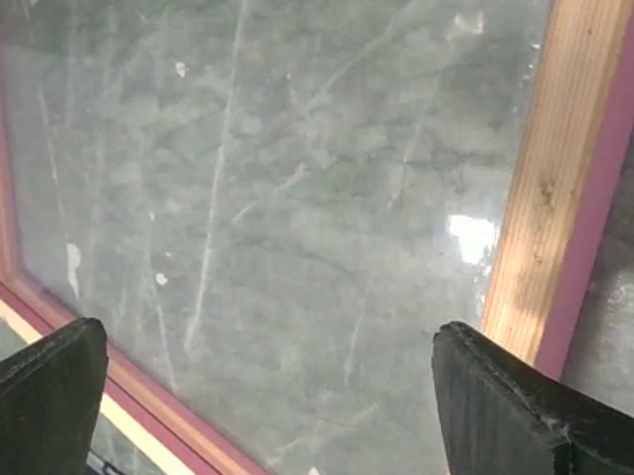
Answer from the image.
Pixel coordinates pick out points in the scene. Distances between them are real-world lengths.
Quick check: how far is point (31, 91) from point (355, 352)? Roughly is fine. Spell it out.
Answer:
Twenty-two centimetres.
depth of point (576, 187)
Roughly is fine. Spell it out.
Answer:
Fourteen centimetres.
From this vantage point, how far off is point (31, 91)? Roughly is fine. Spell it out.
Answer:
Thirty-four centimetres.
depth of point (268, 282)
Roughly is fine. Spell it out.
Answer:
Twenty-five centimetres.
